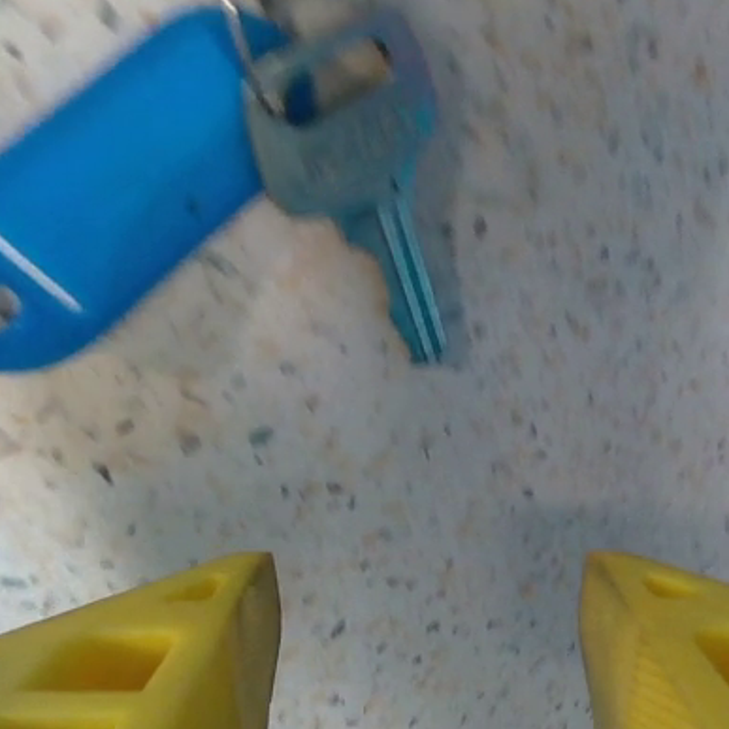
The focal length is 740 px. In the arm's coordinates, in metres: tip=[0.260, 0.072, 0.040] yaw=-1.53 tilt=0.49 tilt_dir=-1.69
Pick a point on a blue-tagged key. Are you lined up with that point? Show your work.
Blue-tagged key: pixel (351, 157)
Where the gripper would land: (339, 451)
Gap right in the picture ≈ 0.002 m
Gap up in the picture ≈ 0.049 m
Picture right, in the arm's axes = (cos(yaw), sin(yaw)) = (cos(-1.53), sin(-1.53)) = (0.041, -0.999)
Picture up, in the arm's axes = (-sin(yaw), cos(yaw)) = (0.999, 0.041)
Move = gap right × picture right + gap up × picture up = 0.002 × (0.041, -0.999) + 0.049 × (0.999, 0.041) = (0.049, 0.000) m
Goal = tip + move = (0.260, 0.072) + (0.049, 0.000) = (0.309, 0.072) m
Length of the move = √(0.049² + 0.000²) = 0.049 m
Lined up (within 0.02 m)? 0.049 ≥ 0.02, so no
